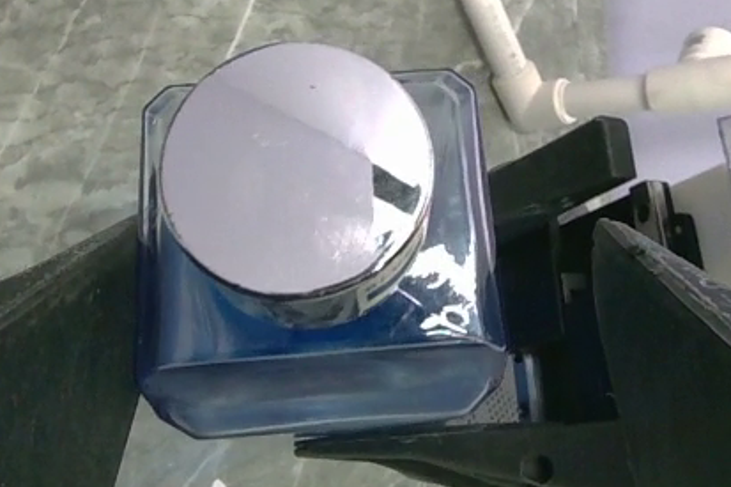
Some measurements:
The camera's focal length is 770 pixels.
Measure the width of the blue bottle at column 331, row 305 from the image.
approximately 57 mm
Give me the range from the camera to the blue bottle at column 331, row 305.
approximately 104 mm
